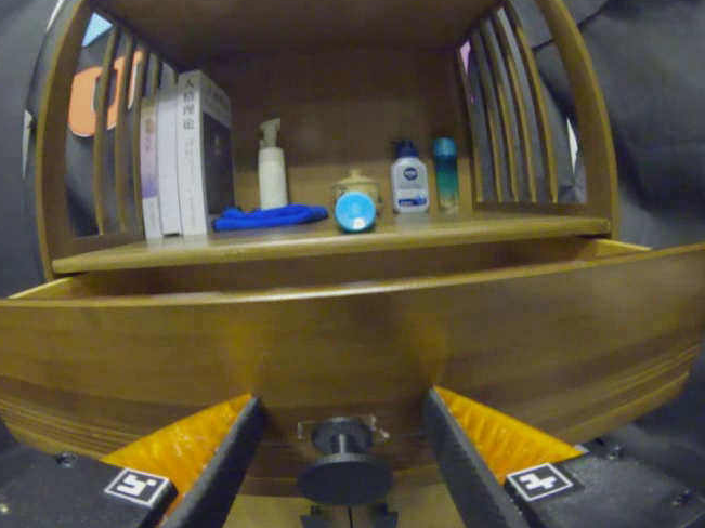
**Question:** distance camera the point at (128, 247)
(A) 596 millimetres
(B) 333 millimetres
**Answer:** B

**Question:** Which one is more in the foreground, the point at (238, 371) or the point at (236, 53)?
(A) the point at (236, 53)
(B) the point at (238, 371)
**Answer:** B

**Question:** In this picture, how far from the camera is the point at (509, 165)?
(A) 439 millimetres
(B) 255 millimetres
**Answer:** A

